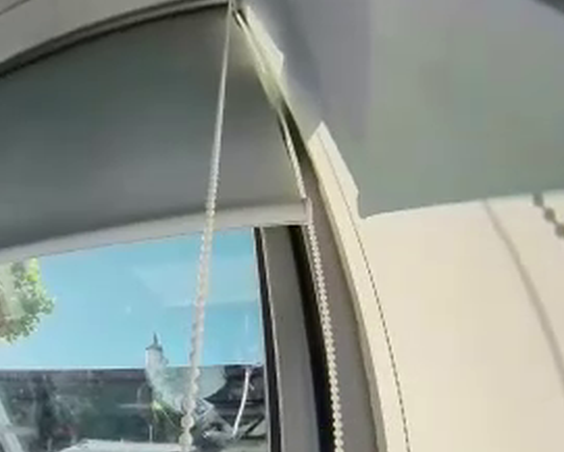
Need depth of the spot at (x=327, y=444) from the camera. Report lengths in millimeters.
Roughly 224mm.
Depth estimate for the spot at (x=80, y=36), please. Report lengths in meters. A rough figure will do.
The spot at (x=80, y=36) sits about 0.94m away.
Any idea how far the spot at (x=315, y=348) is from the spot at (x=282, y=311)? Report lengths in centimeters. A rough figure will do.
roughly 5cm
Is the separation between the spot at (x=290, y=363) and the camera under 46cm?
Yes
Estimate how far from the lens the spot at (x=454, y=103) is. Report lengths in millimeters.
I'd say 146mm.
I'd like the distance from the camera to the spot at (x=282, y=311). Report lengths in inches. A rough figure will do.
I'd say 12in.
